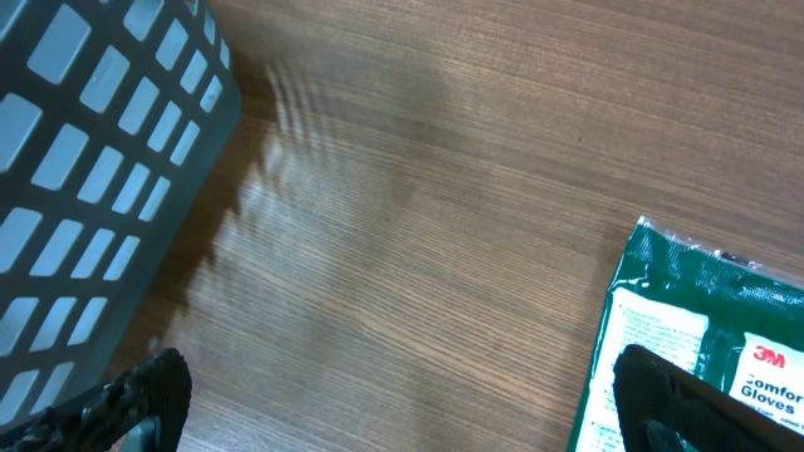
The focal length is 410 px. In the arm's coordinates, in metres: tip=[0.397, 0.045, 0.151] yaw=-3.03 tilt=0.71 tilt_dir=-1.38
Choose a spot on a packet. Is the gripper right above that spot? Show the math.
Packet: pixel (707, 308)
Spot straight below the gripper: (419, 346)
Error right in the image ≈ 0.168 m
Error up in the image ≈ 0.023 m
Image right, in the arm's axes = (cos(yaw), sin(yaw)) = (cos(-3.03), sin(-3.03)) = (-0.994, -0.111)
Image up, in the arm's axes = (-sin(yaw), cos(yaw)) = (0.111, -0.994)
Move = error right · image right + error up · image up = 0.168 · (-0.994, -0.111) + 0.023 · (0.111, -0.994) = (-0.164, -0.042) m
Target = tip + move = (0.397, 0.045) + (-0.164, -0.042) = (0.233, 0.003) m
Distance to move = √((-0.164)² + (-0.042)²) = 0.169 m
Lined up (within 0.02 m)? 0.169 ≥ 0.02, so no
